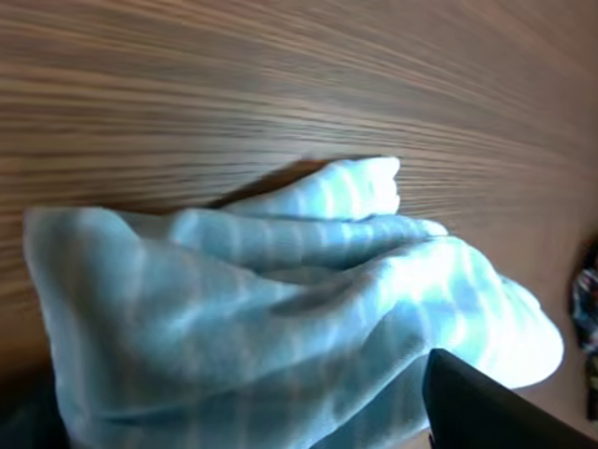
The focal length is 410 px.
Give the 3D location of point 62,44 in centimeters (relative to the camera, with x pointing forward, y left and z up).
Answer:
(8.1, 5.0, 3.8)

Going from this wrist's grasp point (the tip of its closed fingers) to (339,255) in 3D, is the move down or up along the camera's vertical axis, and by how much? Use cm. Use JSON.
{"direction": "up", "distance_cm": 2.5}

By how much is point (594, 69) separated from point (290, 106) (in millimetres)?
352

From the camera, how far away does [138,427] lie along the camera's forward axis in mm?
76

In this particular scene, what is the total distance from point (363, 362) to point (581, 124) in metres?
0.355

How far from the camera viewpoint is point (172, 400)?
0.078 m

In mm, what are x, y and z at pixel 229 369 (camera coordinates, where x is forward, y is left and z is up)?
(84, 15, -31)

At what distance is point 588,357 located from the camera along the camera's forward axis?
0.538m

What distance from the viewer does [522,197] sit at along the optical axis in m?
0.288

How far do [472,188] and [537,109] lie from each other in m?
0.100

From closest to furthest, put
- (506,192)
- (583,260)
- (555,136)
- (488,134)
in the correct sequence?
(488,134)
(506,192)
(555,136)
(583,260)

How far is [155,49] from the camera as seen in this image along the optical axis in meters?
0.095

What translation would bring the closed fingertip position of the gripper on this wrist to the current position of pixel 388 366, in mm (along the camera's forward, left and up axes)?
(8, -31, -1)

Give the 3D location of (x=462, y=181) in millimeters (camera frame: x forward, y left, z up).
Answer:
(220, -85, 23)

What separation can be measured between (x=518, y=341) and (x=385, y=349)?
61 millimetres

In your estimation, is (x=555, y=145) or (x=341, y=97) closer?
(x=341, y=97)

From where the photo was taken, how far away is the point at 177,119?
0.336 feet

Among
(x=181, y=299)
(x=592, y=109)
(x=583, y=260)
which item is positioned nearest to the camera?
(x=181, y=299)

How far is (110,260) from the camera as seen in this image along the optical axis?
0.076 metres

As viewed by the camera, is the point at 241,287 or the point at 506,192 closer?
the point at 241,287

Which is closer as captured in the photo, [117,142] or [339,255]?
[117,142]

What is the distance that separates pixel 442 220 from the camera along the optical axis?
8.32 inches

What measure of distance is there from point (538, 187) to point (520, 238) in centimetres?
4.2

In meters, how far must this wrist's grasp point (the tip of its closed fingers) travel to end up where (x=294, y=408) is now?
0.012

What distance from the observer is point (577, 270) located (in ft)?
1.411

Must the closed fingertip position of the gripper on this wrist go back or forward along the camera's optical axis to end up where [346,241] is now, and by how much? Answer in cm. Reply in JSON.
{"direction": "forward", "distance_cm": 3.2}

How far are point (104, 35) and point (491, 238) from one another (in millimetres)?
243
